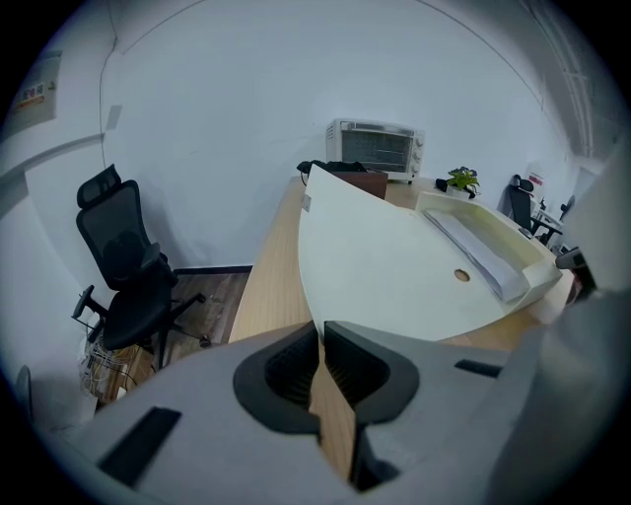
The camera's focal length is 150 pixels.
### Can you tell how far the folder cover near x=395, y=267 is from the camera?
0.194 metres

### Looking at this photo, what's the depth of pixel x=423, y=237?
0.251 metres

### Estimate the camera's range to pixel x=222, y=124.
0.596 metres

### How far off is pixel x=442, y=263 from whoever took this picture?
0.197 metres

